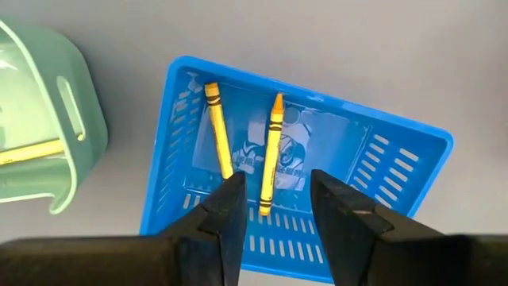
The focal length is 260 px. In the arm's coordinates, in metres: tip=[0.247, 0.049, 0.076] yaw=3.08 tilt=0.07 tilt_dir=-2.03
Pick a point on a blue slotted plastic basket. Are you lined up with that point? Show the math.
Blue slotted plastic basket: pixel (397, 159)
Where the gripper would land: (268, 139)
Gap right in the picture ~ 0.081 m
Gap up in the picture ~ -0.008 m
Picture right, in the arm's axes = (cos(yaw), sin(yaw)) = (cos(3.08), sin(3.08)) = (-0.998, 0.062)
Picture up, in the arm's axes = (-sin(yaw), cos(yaw)) = (-0.062, -0.998)
Move = gap right * picture right + gap up * picture up = 0.081 * (-0.998, 0.062) + (-0.008) * (-0.062, -0.998) = (-0.080, 0.013) m
Goal = tip + move = (0.247, 0.049) + (-0.080, 0.013) = (0.167, 0.062) m
Distance to move = sqrt((-0.080)**2 + 0.013**2) = 0.081 m
Lined up (within 0.02 m)? 0.081 >= 0.02, so no
